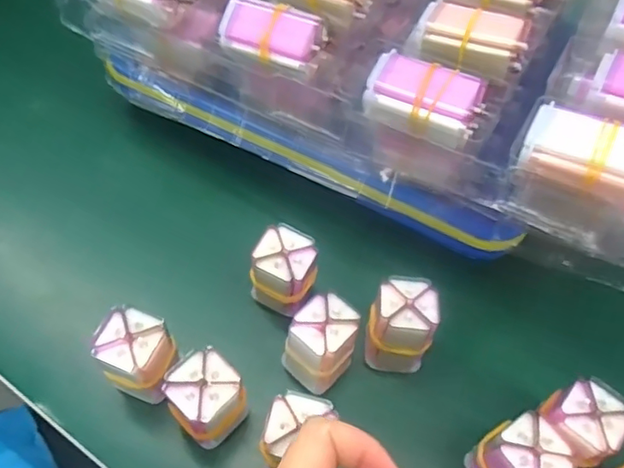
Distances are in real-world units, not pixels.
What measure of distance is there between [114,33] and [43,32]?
0.668ft

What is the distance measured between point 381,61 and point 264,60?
0.069 meters

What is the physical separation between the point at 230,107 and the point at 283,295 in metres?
0.136

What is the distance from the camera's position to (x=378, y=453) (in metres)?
0.228

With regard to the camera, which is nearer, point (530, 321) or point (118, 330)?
point (118, 330)

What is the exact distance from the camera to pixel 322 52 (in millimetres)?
335

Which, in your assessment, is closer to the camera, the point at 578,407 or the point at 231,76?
the point at 578,407

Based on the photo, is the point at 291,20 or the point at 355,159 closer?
the point at 291,20

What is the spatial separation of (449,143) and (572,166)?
0.064 meters

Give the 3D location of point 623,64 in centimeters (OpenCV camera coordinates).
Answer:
(16.0, -8.7, 28.9)

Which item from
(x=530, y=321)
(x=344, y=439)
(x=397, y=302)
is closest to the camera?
(x=344, y=439)

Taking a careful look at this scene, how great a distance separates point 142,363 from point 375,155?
0.190 m

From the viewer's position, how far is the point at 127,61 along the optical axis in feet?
1.320

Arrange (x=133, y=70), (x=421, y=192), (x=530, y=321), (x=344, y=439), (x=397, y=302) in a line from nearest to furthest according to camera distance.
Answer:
(x=344, y=439)
(x=397, y=302)
(x=421, y=192)
(x=133, y=70)
(x=530, y=321)

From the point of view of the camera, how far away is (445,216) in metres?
0.361

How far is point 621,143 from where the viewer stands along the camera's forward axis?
260 mm

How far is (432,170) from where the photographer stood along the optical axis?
0.359 m

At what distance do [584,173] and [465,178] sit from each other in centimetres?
9.4

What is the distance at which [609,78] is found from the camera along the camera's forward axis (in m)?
0.289

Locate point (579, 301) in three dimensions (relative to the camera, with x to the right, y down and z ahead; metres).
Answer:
(0.225, 0.056, 0.471)

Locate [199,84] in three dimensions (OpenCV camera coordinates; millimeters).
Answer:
(-78, -103, 389)

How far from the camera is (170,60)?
1.290 ft

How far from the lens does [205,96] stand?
392mm
